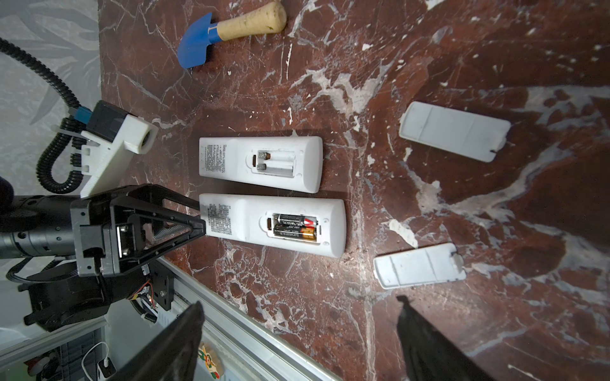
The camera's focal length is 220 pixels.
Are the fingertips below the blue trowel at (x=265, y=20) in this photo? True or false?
true
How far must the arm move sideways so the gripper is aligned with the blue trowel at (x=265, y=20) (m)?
0.027 meters to the left
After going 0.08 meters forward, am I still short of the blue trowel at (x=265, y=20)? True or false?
true
